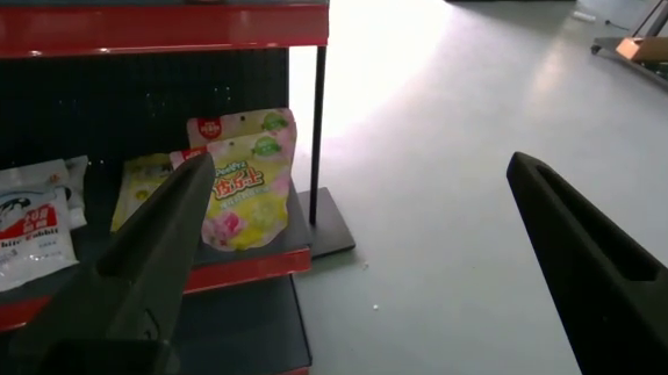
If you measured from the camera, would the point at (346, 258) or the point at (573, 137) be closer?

the point at (346, 258)

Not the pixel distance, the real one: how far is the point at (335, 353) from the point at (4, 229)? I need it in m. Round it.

~0.8 meters

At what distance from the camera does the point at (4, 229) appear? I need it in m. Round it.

~0.6 meters

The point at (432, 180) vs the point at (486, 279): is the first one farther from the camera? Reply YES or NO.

YES

